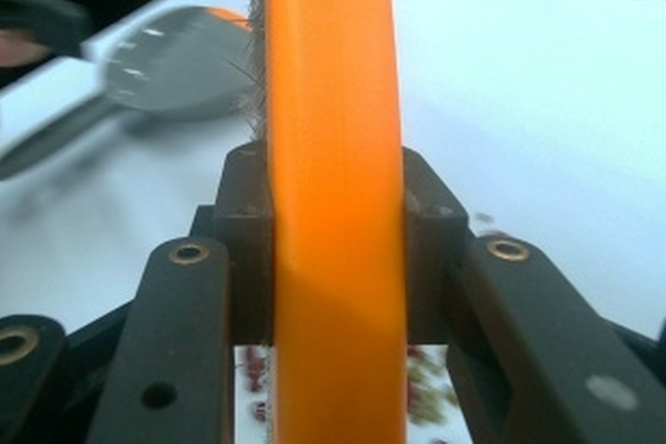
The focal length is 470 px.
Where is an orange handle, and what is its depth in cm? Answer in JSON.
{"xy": [339, 399], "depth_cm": 7.5}
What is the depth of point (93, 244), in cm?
30.9
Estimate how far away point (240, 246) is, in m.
0.078
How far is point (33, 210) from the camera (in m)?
0.349
